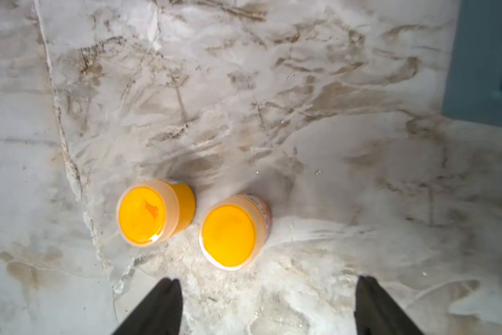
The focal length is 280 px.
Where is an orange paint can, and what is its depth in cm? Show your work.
Position in the image: (229, 233)
Endpoints: (206, 214), (262, 247)
Size in pixels = √((262 − 206)² + (247 − 214)²) = 65 px
Actual size ≈ 3.3 cm
Depth = focal length × actual size ÷ size in pixels = 280 × 3.3 ÷ 65 = 14.2 cm
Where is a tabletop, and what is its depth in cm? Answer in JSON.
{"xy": [1, 75], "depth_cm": 23.0}
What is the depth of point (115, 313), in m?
0.191
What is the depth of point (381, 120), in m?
0.168
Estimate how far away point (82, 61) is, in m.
0.216
